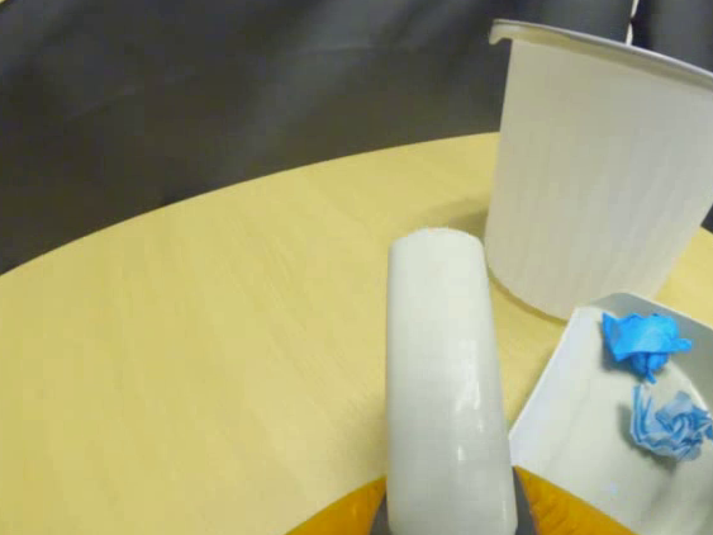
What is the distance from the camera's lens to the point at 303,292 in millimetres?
363

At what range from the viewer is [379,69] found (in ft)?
1.655

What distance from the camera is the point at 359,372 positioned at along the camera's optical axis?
292 mm

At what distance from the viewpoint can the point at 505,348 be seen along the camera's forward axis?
0.995ft

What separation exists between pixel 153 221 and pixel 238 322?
24.7cm

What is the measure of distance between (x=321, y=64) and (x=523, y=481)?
0.525 m

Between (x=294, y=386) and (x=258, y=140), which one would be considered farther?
(x=258, y=140)

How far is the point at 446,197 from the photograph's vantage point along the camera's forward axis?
1.647 feet

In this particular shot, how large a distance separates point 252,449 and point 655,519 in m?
0.273

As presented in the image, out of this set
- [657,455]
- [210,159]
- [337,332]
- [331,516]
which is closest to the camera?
[331,516]

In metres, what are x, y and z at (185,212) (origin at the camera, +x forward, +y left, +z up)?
(0.490, 0.224, 0.082)

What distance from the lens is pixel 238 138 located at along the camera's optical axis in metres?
0.480

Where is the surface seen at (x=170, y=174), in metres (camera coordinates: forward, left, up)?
(0.461, 0.238, 0.132)

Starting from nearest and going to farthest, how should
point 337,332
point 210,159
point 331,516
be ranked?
point 331,516, point 337,332, point 210,159

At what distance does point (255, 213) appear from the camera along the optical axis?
0.477m

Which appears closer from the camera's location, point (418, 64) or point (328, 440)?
point (328, 440)

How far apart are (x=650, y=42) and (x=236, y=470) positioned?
2.485 ft

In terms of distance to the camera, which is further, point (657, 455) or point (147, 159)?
point (147, 159)

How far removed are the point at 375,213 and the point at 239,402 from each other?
28.8 cm

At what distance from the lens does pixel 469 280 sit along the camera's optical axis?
0.470 ft

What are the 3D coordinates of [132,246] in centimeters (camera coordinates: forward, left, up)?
(43.7, 27.4, 3.3)

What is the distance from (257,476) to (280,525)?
4.0 centimetres

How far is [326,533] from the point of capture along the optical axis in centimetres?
9.4
